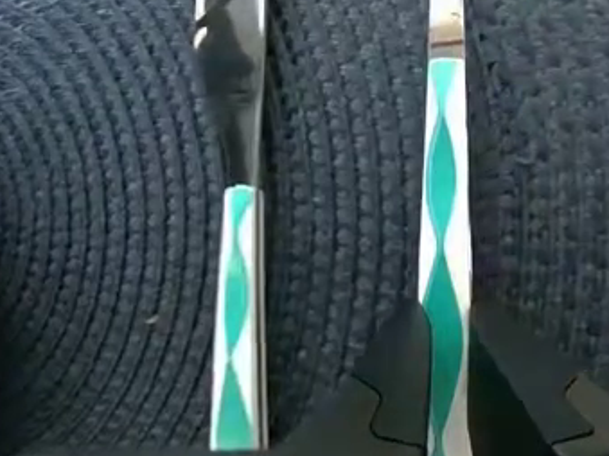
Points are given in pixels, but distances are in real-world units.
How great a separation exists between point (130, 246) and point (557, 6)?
0.11 metres

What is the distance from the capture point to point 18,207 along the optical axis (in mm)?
162

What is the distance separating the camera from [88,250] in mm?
154

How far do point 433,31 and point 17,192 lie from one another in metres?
0.11

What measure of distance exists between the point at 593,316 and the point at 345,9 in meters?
0.08

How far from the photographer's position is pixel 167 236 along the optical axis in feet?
0.47

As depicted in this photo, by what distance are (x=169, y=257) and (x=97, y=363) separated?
0.03 m

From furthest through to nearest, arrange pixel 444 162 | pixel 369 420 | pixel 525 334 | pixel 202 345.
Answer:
pixel 202 345, pixel 444 162, pixel 525 334, pixel 369 420

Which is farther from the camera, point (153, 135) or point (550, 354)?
point (153, 135)

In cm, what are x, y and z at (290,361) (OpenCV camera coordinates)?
(-0.3, 2.9, 12.8)

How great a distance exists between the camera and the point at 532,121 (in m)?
0.11

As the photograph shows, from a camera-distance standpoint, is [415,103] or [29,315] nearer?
[415,103]

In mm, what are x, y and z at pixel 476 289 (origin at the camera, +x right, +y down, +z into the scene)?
(34, 12, 112)

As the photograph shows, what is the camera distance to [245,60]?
0.440 ft

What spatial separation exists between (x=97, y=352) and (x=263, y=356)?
45 mm

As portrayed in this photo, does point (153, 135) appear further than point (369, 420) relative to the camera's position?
Yes

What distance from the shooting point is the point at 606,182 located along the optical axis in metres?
0.10

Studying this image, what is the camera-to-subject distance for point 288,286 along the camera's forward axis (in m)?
0.13

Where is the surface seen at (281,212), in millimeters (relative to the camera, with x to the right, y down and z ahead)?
(-5, -3, 131)

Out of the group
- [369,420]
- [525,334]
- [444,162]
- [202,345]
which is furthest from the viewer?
[202,345]

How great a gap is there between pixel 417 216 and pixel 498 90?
30mm

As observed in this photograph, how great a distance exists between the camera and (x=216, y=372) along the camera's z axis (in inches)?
5.18

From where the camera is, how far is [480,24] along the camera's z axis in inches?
4.49
